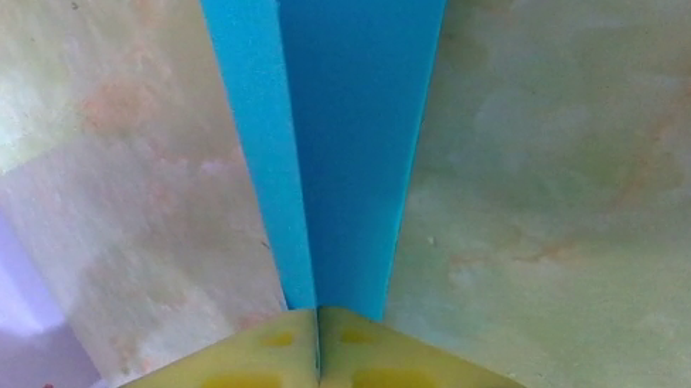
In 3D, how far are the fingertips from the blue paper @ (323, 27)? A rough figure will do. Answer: 5 centimeters
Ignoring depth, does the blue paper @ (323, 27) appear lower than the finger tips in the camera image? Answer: no
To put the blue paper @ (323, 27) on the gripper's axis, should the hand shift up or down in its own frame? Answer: up
